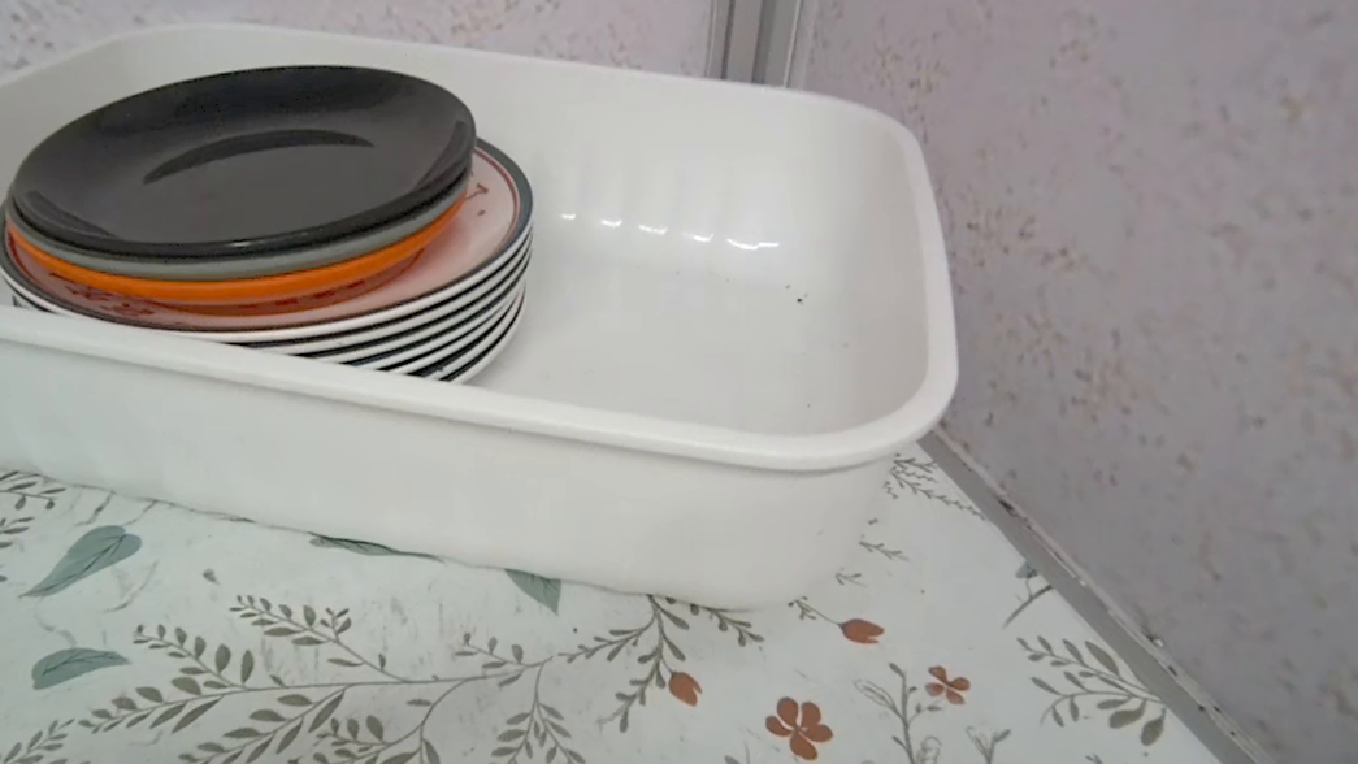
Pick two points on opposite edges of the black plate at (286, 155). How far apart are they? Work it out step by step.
True size ≈ 14.8 cm
Opposite edges: (10, 196), (473, 129)
Size in pixels = √((473 − 10)² + (196 − 129)²) = 468 px
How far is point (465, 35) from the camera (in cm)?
44.8
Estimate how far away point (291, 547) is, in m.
0.266
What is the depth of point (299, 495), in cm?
24.5
